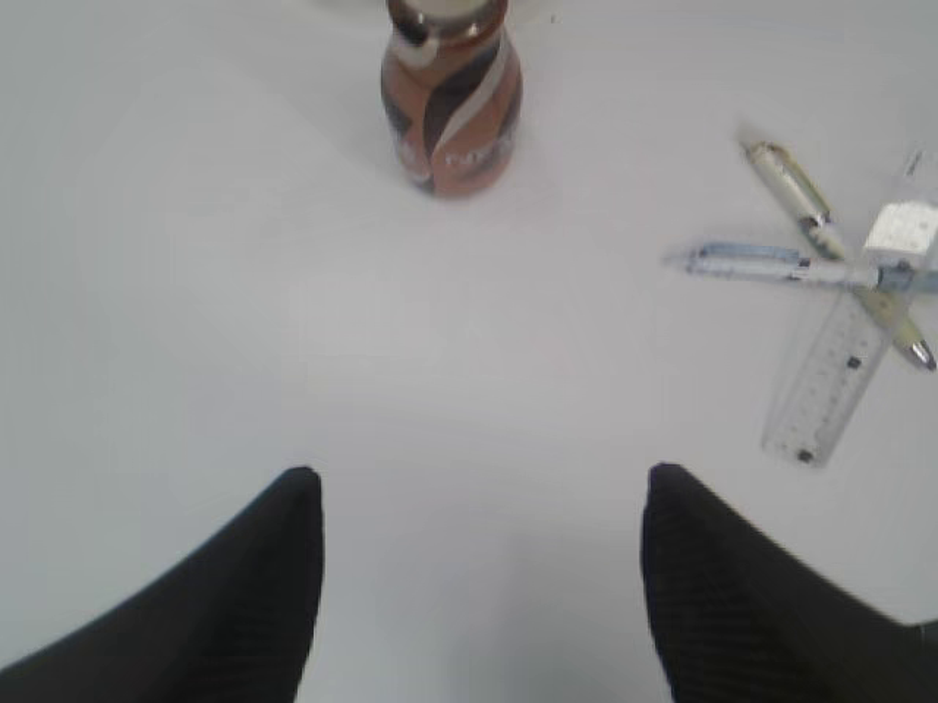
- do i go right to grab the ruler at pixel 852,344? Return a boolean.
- True
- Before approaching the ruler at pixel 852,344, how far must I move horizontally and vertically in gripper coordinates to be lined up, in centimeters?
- Right 17.6 cm, down 5.8 cm.
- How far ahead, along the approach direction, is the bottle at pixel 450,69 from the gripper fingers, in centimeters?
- 15.0 cm.
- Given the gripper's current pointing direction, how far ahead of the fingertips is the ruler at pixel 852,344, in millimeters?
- 216 mm.
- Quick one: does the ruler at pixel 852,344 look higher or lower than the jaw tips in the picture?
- Higher.
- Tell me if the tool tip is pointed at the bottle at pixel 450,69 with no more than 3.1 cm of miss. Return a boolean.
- False
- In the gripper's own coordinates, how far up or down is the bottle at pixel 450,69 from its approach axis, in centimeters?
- Up 6.7 cm.
